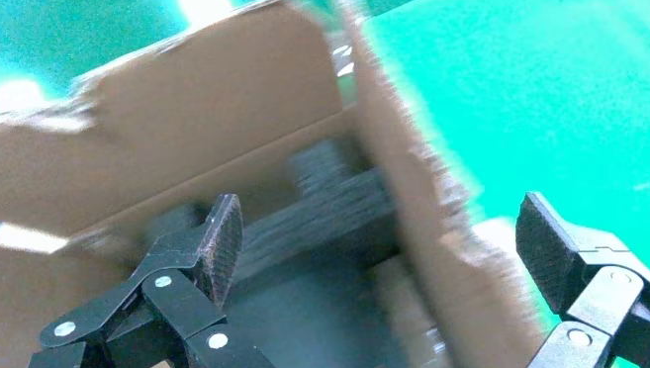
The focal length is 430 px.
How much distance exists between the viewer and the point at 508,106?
15.64 inches

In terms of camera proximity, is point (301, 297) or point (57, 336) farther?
point (301, 297)

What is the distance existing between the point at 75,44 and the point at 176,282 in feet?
1.47

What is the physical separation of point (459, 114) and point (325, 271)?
7.56 inches

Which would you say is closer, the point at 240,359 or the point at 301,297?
the point at 240,359

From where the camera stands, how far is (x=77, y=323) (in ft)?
0.32

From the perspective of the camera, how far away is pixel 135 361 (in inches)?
4.07

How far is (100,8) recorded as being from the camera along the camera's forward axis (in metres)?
0.47

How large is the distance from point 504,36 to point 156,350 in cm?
42.3

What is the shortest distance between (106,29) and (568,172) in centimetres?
48.0

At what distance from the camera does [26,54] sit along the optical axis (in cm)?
46.1

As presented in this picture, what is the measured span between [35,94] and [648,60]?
60.7 cm

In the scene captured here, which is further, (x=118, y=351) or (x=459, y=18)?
(x=459, y=18)

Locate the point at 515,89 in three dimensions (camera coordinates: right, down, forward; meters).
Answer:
(0.183, -0.091, 0.401)

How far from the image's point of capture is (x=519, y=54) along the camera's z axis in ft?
1.34

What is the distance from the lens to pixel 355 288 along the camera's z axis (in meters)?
0.35

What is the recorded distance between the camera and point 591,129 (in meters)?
0.38

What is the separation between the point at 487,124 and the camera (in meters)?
0.40

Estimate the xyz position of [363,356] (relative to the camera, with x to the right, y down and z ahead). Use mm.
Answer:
(31, 137, 340)

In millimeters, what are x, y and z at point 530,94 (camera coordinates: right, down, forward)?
(197, -86, 398)
